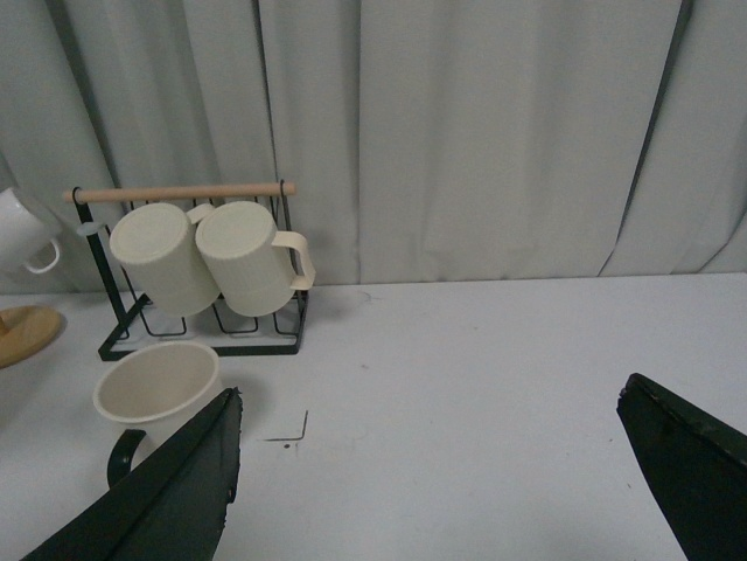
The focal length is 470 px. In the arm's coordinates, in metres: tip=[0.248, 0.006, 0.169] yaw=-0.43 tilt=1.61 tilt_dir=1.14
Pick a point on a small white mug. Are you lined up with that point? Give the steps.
Small white mug: pixel (152, 242)
Where the gripper would land if it went straight down: below the picture
Offset right in the picture ~ -0.218 m
Offset up in the picture ~ 0.320 m
Picture right, in the arm's axes = (cos(yaw), sin(yaw)) = (cos(-0.43), sin(-0.43)) = (0.909, -0.417)
Picture up, in the arm's axes = (-sin(yaw), cos(yaw)) = (0.417, 0.909)
Move = offset right * picture right + offset up * picture up = -0.218 * (0.909, -0.417) + 0.320 * (0.417, 0.909) = (-0.065, 0.382) m
Goal = tip + move = (0.248, 0.006) + (-0.065, 0.382) = (0.183, 0.388) m
Length of the move = sqrt((-0.065)**2 + 0.382**2) = 0.387 m
Lined up (within 0.02 m)? 0.387 >= 0.02, so no
